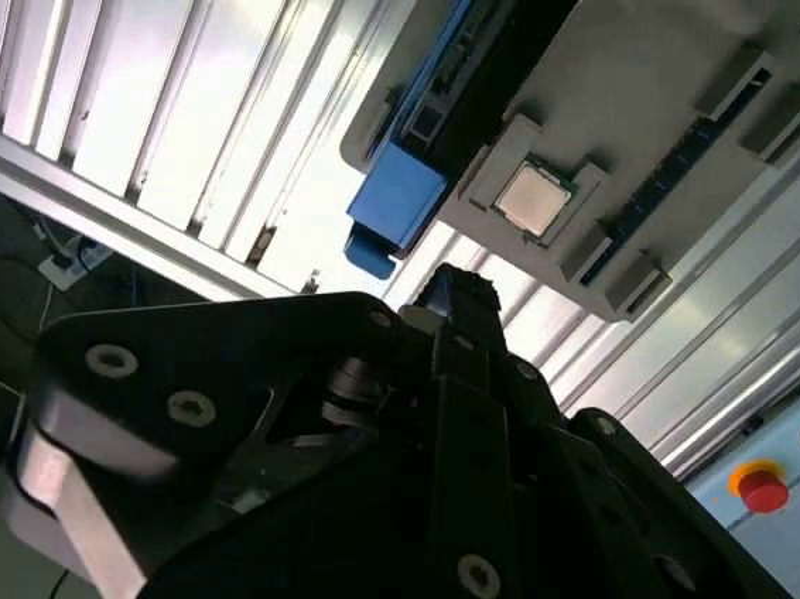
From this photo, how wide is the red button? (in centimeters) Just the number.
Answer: 2.8
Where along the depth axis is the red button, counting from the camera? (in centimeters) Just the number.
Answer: 37.9
